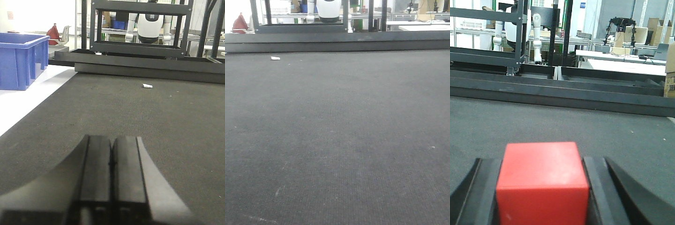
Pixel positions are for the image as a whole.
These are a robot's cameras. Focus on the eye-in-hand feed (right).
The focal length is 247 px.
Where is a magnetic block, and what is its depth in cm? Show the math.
Position in the image: (543, 192)
Edge pixels: (496, 188), (589, 188)
Apparent size = 589 − 496 = 93 px
Real size ≈ 3.4 cm
Distance = focal length × real size / apparent size = 247 × 3.4 / 93 = 9.0 cm
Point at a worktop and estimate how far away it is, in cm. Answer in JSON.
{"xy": [629, 130], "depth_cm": 82.5}
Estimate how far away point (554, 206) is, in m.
0.090
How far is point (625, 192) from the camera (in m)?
0.085
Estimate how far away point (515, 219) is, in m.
0.091
